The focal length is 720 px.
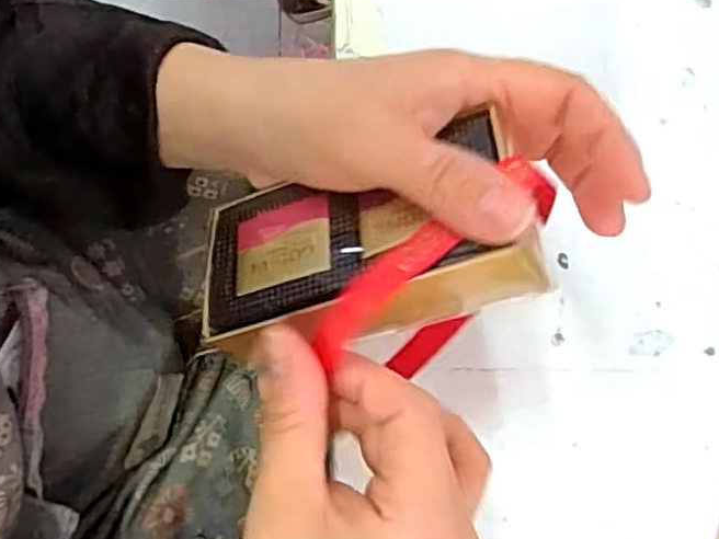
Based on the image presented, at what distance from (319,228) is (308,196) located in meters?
0.01

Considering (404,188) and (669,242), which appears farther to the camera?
(669,242)

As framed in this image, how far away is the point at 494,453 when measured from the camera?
13.48 inches

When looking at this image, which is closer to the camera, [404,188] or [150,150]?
[404,188]

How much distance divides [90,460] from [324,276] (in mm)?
219

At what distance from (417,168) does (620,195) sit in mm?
68

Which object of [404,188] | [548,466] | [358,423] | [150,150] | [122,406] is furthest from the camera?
[122,406]

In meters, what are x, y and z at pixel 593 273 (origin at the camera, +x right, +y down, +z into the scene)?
(0.111, 0.000, 0.356)

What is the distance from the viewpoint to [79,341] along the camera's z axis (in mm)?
370

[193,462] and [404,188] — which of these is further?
[193,462]

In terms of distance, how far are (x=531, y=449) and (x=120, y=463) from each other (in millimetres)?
220

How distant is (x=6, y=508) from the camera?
29.6 cm

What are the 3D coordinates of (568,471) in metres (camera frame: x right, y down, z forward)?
(0.094, 0.090, 0.346)

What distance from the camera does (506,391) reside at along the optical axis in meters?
0.35

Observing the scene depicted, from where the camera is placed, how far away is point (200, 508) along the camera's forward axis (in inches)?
16.54

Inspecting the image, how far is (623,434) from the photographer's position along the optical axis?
35.1 cm

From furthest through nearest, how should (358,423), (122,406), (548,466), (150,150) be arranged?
(122,406) > (548,466) > (150,150) > (358,423)

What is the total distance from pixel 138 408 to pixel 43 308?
8.2 cm

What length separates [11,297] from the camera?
347mm

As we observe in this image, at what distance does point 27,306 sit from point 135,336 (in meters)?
0.07

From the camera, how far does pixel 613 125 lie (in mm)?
224

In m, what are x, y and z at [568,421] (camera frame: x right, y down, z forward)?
(0.095, 0.068, 0.349)

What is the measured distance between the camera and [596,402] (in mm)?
351
